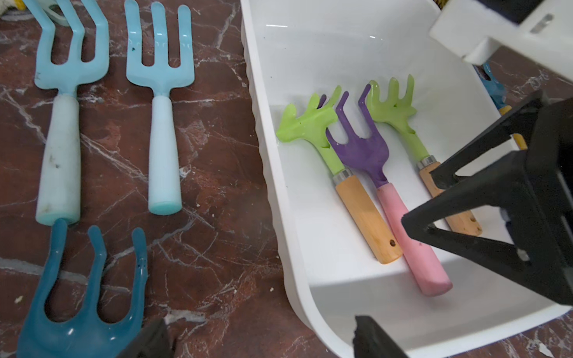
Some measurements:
Camera-wise, pixel [480, 192] or pixel [278, 134], which is closer?
Options: pixel [278, 134] | pixel [480, 192]
Answer: pixel [480, 192]
Camera-wise, pixel [522, 199] or pixel [248, 187], which is closer?
Options: pixel [248, 187] | pixel [522, 199]
Answer: pixel [522, 199]
Camera-wise, pixel [393, 316] or pixel [171, 201], which is closer?
Options: pixel [393, 316] | pixel [171, 201]
Answer: pixel [171, 201]
Less than 20 centimetres from the camera: is that where pixel [432, 166] is?
Options: No | Yes
Answer: No
Length of the straight line joining pixel [393, 316] and pixel [432, 166]?
Options: 25.6 centimetres | 67.9 centimetres | 15.7 centimetres | 41.7 centimetres
Answer: 15.7 centimetres
